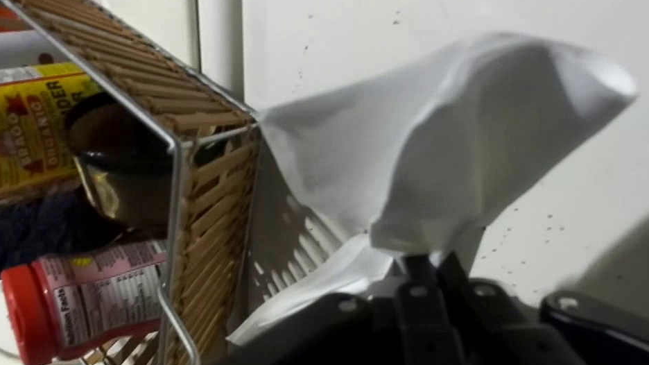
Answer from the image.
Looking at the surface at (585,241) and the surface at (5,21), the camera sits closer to the surface at (585,241).
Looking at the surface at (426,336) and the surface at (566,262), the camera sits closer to the surface at (426,336).
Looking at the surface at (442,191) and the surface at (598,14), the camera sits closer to the surface at (442,191).
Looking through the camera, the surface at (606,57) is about 0.181 m away.
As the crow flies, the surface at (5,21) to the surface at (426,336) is 0.456 m.
